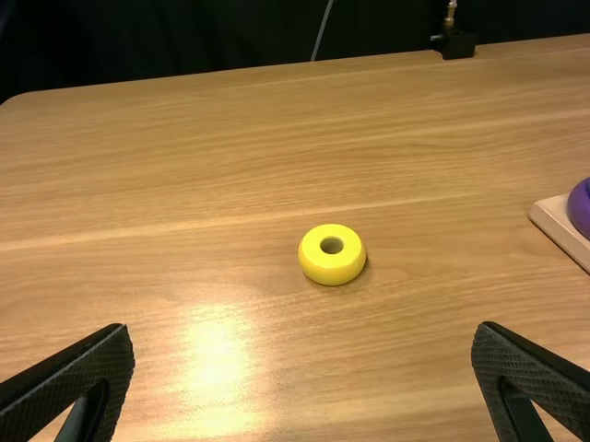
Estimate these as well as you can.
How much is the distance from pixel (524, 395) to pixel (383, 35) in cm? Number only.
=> 62.4
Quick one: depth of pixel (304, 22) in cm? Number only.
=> 56.9
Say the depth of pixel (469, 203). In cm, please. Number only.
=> 30.8
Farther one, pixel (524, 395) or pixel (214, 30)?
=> pixel (214, 30)
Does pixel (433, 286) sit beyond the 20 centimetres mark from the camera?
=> yes
